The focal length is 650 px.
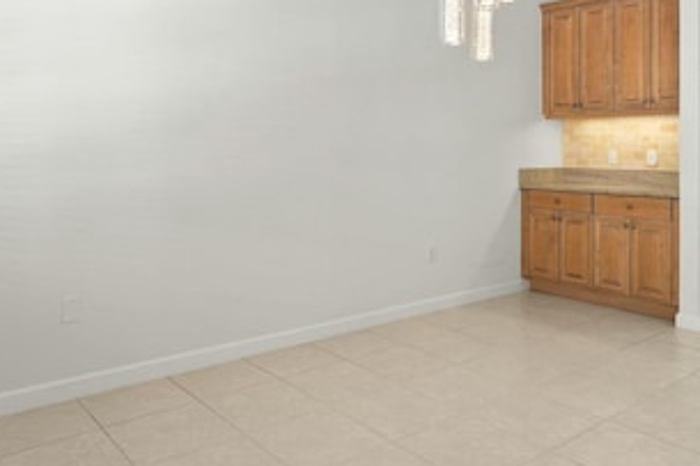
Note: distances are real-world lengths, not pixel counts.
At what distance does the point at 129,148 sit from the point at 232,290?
1.02 m

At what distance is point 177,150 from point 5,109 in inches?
33.4

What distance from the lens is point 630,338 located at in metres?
4.18

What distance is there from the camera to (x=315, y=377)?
11.8ft

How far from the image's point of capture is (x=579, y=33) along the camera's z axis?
508 cm

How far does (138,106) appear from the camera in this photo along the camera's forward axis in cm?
334

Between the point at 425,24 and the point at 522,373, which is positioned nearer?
the point at 522,373

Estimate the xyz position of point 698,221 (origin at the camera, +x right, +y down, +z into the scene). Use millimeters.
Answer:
(2317, -89, 4258)

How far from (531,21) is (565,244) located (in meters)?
1.88

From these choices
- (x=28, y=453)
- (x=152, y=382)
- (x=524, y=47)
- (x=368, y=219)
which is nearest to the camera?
(x=28, y=453)

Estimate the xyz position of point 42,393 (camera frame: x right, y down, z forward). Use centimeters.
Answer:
(-145, 74, 324)

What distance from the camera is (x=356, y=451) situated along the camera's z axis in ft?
9.05

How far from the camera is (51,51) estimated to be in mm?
3044

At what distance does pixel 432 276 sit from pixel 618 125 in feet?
6.85

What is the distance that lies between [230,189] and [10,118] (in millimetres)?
1187

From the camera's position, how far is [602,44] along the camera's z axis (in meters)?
4.93

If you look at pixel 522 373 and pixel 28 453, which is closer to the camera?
pixel 28 453

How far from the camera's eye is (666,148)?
502cm

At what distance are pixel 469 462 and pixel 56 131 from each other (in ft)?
7.74

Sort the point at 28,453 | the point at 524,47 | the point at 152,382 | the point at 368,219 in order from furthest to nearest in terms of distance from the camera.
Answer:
the point at 524,47
the point at 368,219
the point at 152,382
the point at 28,453

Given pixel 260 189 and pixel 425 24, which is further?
pixel 425 24

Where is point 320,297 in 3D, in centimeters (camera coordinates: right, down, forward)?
(-18, 39, 424)

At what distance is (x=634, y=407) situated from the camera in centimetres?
312
